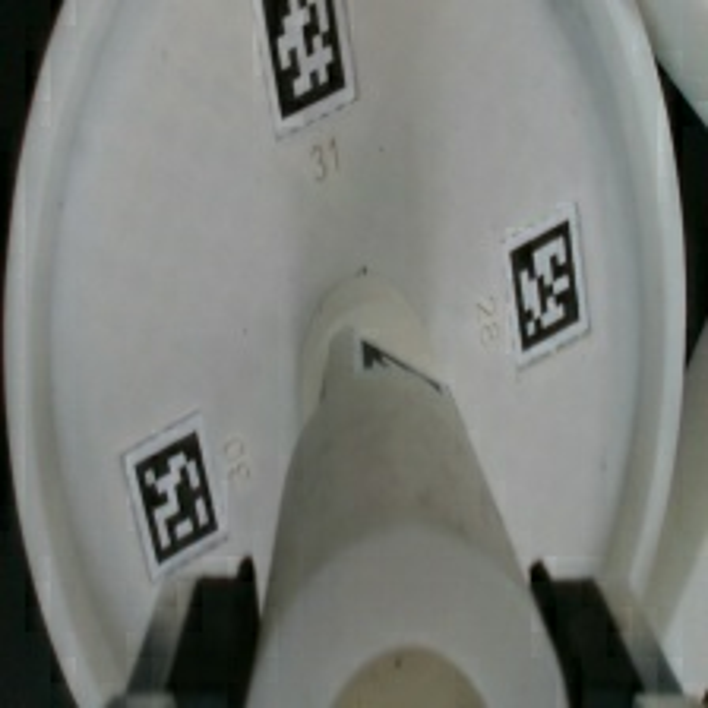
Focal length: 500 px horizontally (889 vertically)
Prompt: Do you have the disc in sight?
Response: Yes.

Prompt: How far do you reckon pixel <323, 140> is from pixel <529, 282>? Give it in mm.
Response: Roughly 71 mm.

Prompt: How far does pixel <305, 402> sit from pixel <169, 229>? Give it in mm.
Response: Roughly 49 mm.

